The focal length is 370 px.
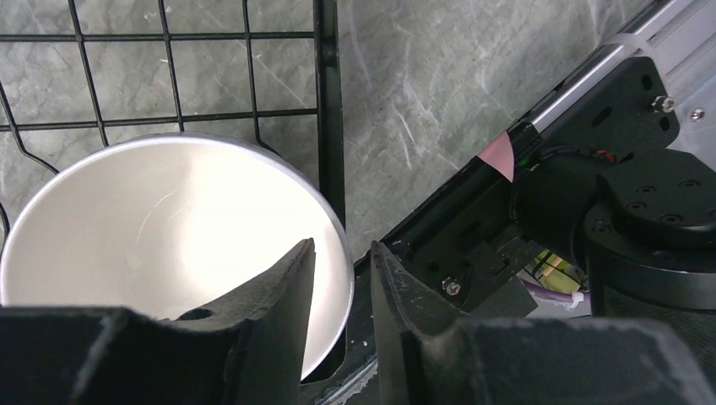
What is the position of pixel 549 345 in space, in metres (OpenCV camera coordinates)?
(0.017, 0.013, 0.032)

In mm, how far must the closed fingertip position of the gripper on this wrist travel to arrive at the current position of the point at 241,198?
56

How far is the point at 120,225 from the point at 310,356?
0.097m

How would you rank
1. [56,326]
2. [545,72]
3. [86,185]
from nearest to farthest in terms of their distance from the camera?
[56,326] < [86,185] < [545,72]

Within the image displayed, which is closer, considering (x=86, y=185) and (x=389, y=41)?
(x=86, y=185)

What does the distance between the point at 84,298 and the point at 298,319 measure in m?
0.100

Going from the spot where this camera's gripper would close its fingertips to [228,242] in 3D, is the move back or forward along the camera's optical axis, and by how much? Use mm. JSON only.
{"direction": "forward", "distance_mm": 31}

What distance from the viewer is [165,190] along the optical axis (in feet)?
0.529

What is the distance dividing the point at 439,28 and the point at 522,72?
0.061 metres

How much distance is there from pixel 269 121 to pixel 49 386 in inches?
7.34

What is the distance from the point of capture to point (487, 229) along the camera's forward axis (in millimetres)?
244

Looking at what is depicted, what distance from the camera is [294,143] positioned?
0.691 feet

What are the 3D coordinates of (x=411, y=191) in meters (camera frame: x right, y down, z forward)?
(0.035, -0.009, 0.235)

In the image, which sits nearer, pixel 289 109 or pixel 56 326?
pixel 56 326

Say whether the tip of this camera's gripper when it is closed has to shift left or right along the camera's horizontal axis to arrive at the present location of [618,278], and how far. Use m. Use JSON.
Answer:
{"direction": "right", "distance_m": 0.105}

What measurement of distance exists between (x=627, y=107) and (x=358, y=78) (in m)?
0.179

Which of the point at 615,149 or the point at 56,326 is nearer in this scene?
the point at 56,326

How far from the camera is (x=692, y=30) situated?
0.769ft

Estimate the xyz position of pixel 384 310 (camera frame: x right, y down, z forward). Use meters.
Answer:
(0.006, 0.024, 0.082)

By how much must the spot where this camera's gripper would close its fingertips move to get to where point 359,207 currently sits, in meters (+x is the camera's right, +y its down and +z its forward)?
(0.007, -0.015, 0.083)

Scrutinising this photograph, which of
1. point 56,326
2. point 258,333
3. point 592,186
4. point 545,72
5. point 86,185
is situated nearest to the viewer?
point 56,326

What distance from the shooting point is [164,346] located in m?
0.039

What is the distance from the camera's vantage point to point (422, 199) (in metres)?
0.238

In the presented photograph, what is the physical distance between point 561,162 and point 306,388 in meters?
0.232

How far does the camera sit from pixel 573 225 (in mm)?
187

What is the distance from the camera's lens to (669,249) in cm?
12.9

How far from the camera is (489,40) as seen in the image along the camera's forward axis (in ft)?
0.701
